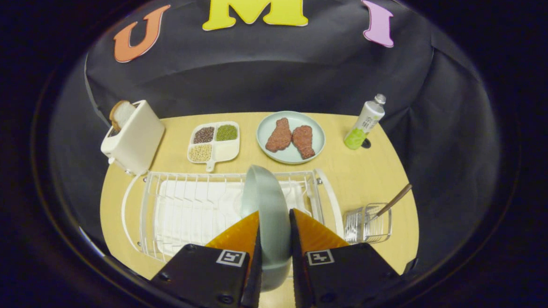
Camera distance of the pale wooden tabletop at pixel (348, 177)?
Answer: Approximately 39.9 centimeters
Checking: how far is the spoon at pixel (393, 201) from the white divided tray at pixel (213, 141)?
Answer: Approximately 50.1 centimeters
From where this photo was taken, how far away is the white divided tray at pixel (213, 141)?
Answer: Approximately 43.5 centimeters
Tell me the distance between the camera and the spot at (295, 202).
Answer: Approximately 33.3 centimeters
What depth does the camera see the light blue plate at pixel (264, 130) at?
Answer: Approximately 48.0 centimeters
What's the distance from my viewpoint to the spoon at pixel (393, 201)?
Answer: Approximately 21.7 centimeters
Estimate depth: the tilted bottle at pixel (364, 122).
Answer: Approximately 35.1 centimeters
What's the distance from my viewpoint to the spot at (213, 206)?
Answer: Approximately 31.1 centimeters
